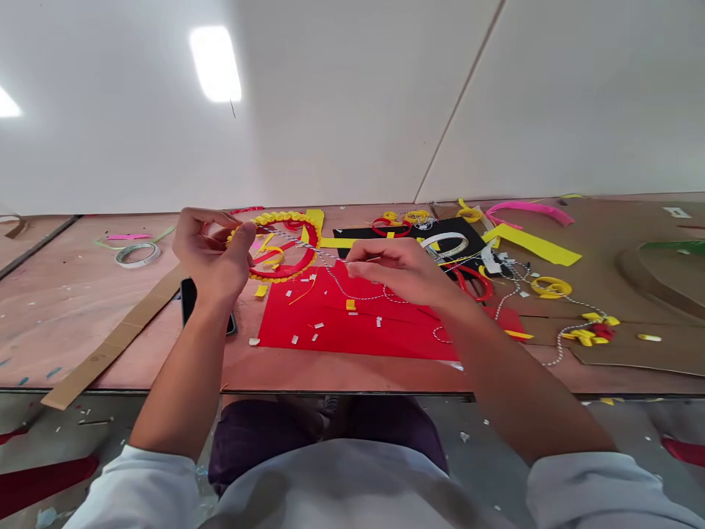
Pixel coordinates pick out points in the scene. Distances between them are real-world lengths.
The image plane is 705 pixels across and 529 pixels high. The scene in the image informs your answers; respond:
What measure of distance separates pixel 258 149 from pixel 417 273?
507mm

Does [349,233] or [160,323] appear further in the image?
[349,233]

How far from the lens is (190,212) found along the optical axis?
0.18 m

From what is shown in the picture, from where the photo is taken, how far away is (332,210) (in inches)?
25.43

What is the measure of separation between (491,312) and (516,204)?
0.45 metres

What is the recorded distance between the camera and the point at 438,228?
60.8 cm

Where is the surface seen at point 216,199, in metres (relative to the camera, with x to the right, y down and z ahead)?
(-0.371, -0.241, 0.575)

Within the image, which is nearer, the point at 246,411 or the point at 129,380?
the point at 129,380

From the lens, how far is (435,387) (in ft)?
1.11

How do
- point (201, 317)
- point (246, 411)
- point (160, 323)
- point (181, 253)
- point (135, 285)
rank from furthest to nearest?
point (246, 411)
point (135, 285)
point (160, 323)
point (201, 317)
point (181, 253)

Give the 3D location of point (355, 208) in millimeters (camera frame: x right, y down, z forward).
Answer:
(6, -204, 658)

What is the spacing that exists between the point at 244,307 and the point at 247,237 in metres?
0.23

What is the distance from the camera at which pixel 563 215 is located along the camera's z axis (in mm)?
676

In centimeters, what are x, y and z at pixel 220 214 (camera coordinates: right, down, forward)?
(-12.3, -6.3, 19.7)

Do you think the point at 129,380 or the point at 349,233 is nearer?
the point at 129,380

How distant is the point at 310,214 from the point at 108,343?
54.3 cm

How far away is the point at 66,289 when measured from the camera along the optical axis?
0.35 metres

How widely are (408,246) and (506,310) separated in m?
0.31

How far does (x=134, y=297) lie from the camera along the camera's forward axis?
36.1 cm

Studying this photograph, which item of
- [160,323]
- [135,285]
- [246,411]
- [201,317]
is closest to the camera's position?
[201,317]

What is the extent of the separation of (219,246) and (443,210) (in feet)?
1.99

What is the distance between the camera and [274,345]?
33.8 cm

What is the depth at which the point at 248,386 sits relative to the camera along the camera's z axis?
0.29 meters
